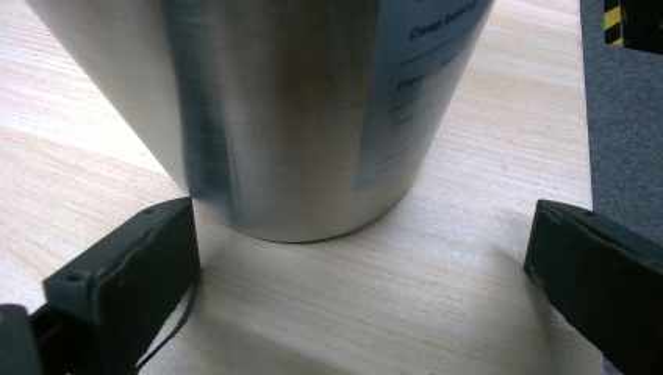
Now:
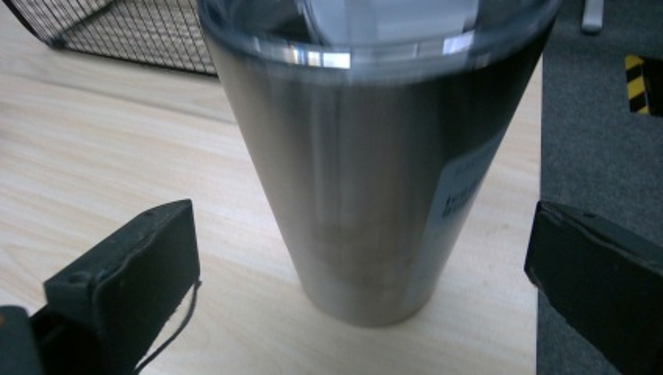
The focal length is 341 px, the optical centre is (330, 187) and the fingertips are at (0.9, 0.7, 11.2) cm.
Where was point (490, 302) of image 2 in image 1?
[512, 195]
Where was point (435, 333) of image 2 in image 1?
[413, 249]
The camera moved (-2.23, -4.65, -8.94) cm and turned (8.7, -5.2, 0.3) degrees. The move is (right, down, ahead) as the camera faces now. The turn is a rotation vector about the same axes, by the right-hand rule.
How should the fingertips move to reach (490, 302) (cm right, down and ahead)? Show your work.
Same point in image 1: (512, 195)
Lens distortion: small
Corrected for the turn = (512, 195) rotated by (-8.7, 5.2, -0.3) degrees = (557, 248)
Disparity in x = 557 − 490 = 67 px
Pixels from centre = 557 − 330 = 227 px
Depth = (focal length × move right − pixels from centre × move ahead) / disparity = (341 × (-2.23) − 227 × (-8.94)) / 67 = (-760.43 − (-2029.38)) / 67 = 1268.95 / 67 = 18.9 cm
Right of the camera = (x − centre x) × depth / focal length = (490 − 330) × 18.9 / 341 = 8.9 cm
Down from the camera = (y − centre y) × depth / focal length = (302 − 187) × 18.9 / 341 = 6.4 cm
From the fingertips = (right, down, depth) − fingertips = (8.9, 6.4, 18.9) − (0.9, 0.7, 11.2) = (8.0, 5.7, 7.7) cm
If I closed now, would that point be between the fingertips? no
